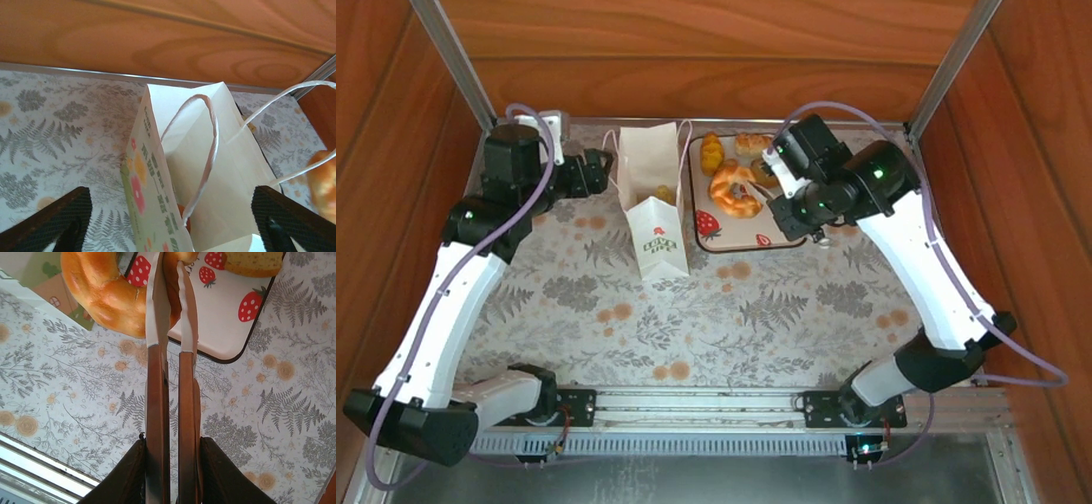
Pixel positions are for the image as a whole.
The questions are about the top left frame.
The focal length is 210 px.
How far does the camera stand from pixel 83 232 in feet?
0.28

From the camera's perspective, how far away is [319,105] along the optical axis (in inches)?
31.42

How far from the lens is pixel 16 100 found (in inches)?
17.45

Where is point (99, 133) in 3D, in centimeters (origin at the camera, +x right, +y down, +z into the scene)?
(-15.7, 1.7, 46.7)

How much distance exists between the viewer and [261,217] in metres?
0.09

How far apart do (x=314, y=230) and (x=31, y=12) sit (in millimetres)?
560

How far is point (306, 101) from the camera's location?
0.84m

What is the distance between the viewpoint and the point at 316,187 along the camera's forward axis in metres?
0.23

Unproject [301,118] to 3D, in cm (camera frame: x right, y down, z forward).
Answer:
(50.0, -2.5, 76.4)

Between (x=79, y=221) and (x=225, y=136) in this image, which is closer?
(x=79, y=221)

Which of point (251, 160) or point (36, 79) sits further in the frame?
point (36, 79)

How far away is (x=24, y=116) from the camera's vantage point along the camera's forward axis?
43.1 centimetres

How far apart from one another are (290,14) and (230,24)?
172 millimetres

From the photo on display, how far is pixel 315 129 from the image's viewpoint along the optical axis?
0.79m

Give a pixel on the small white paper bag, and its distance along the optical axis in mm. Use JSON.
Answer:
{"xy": [231, 173], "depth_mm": 274}

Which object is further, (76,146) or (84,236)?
(76,146)

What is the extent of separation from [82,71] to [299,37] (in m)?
0.66

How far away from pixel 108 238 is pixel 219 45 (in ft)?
1.85
